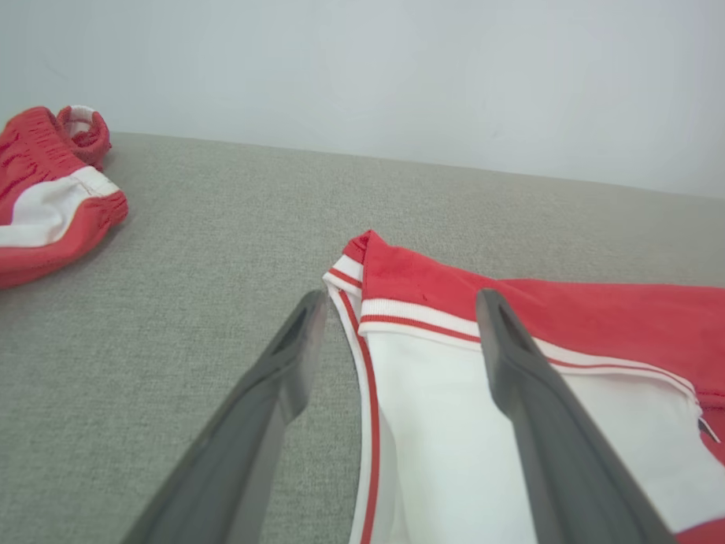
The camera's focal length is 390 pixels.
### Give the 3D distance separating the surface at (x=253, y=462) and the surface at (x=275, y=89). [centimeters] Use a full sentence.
Taking depth into account, the surface at (x=253, y=462) and the surface at (x=275, y=89) are 53 centimeters apart.

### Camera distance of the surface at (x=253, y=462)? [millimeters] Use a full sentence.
The camera sees the surface at (x=253, y=462) at a depth of 67 millimeters.

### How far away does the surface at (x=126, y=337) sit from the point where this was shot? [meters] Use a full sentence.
Along the camera's viewing axis, the surface at (x=126, y=337) is 0.19 meters out.

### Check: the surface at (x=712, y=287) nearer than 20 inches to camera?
yep

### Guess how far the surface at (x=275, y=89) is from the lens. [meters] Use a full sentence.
Measured from the camera, the surface at (x=275, y=89) is 0.51 meters away.

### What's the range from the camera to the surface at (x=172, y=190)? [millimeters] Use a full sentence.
Seen from the camera, the surface at (x=172, y=190) lies at a depth of 298 millimeters.

